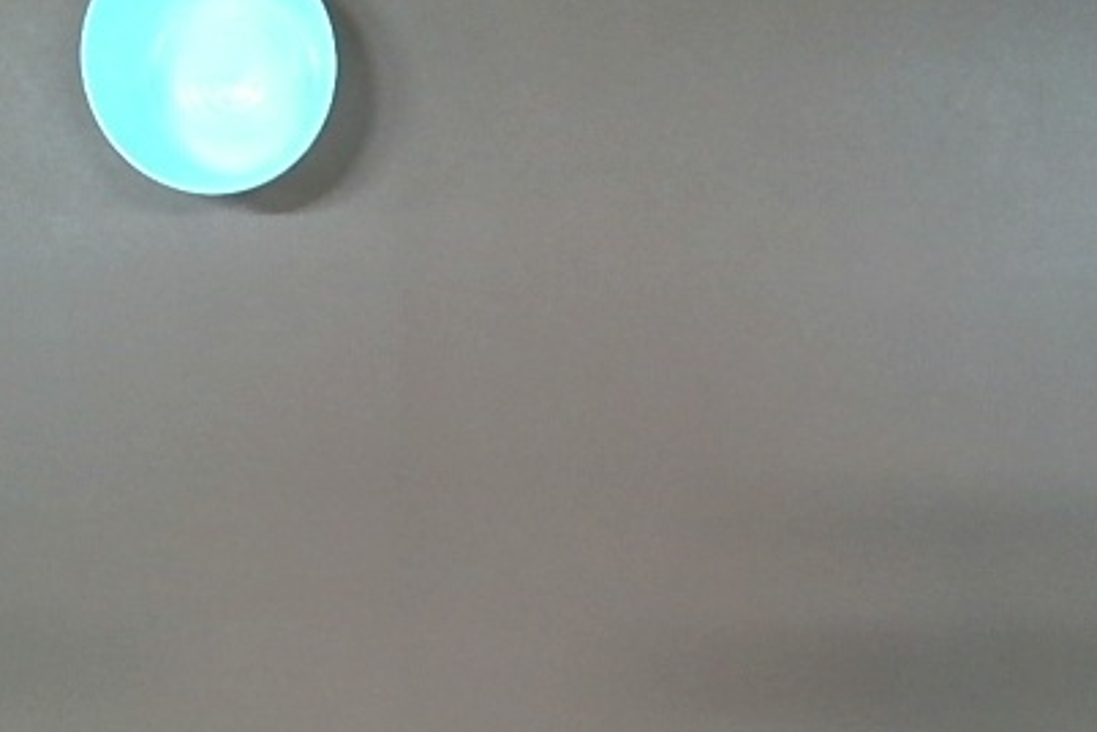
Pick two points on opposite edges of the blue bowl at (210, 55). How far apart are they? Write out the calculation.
Physical span ≈ 12.1 cm
Edge pixels: (80, 59), (338, 59)
Apparent span = 338 - 80 = 258 px
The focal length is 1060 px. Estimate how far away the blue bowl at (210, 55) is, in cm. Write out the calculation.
Distance from the camera = focal length × physical span / apparent span = 1060 × 12.1 / 258 = 49.7 cm
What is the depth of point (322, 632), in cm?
57.6
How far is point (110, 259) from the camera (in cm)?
54.6
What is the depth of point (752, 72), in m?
0.520
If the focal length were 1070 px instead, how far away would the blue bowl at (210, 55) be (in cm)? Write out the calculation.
Distance from the camera = focal length × physical span / apparent span = 1070 × 12.1 / 258 = 50.2 cm
